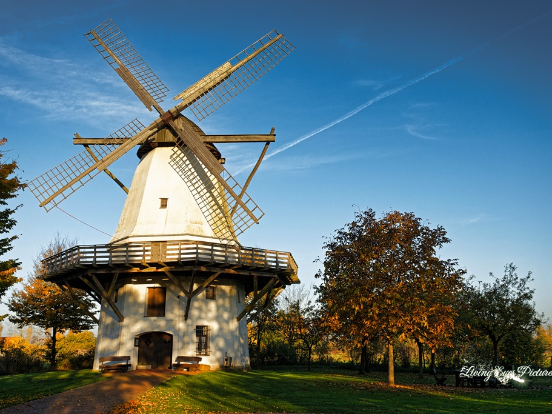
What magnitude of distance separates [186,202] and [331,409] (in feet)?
46.9

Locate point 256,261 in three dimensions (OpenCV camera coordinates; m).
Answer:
(-0.94, 2.64, 23.69)

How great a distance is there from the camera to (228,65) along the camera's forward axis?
28.4 m

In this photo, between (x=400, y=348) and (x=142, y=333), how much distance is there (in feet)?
80.8

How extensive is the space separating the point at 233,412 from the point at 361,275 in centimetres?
823

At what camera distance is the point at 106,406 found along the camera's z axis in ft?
47.0

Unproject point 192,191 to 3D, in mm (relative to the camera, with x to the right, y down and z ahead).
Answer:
(-4418, -799, 25748)

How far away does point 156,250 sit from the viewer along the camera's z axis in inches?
883

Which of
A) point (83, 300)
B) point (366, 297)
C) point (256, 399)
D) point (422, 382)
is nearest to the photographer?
point (256, 399)

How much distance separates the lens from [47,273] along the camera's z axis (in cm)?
2430

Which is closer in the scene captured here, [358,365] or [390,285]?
[390,285]

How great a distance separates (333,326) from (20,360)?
2070cm

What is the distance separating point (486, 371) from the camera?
77.1ft

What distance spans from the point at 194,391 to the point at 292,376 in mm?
8932

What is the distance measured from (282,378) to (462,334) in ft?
34.5

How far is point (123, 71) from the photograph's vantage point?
27.5m

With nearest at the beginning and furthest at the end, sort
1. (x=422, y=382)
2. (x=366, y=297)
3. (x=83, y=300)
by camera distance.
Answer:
1. (x=366, y=297)
2. (x=422, y=382)
3. (x=83, y=300)

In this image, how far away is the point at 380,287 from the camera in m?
19.3

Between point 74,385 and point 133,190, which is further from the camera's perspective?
point 133,190

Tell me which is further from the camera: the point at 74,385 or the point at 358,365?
the point at 358,365

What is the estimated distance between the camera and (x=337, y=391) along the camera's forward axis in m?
18.4

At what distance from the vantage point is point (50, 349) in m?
34.5

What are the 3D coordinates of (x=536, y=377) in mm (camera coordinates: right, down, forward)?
(15156, 9909, 28767)
